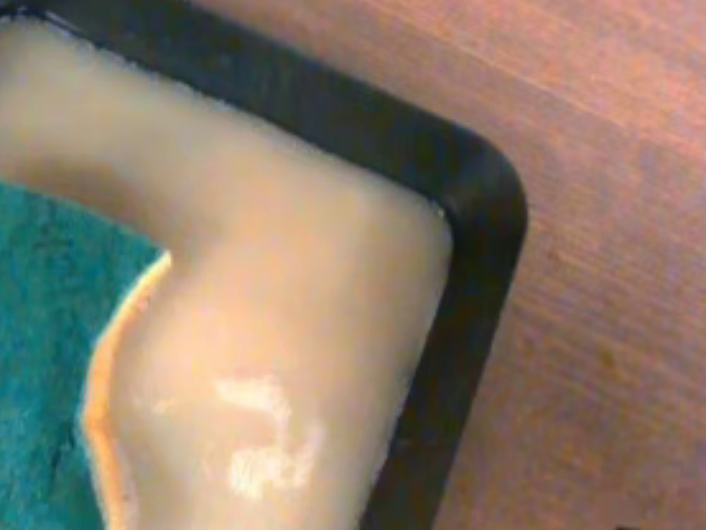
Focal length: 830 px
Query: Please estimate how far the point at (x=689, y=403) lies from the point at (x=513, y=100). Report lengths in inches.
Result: The point at (x=689, y=403) and the point at (x=513, y=100) sit about 4.9 in from each other.
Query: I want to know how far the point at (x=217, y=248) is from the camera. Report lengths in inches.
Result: The point at (x=217, y=248) appears at a camera distance of 10.4 in.
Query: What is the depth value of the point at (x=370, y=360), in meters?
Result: In this image, the depth of the point at (x=370, y=360) is roughly 0.270 m.
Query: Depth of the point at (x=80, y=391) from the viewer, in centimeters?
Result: The point at (x=80, y=391) is at a depth of 20.8 cm.
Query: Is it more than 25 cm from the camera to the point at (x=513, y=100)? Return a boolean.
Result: True
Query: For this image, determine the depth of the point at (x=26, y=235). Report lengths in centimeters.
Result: In camera coordinates, the point at (x=26, y=235) has a depth of 21.5 cm.
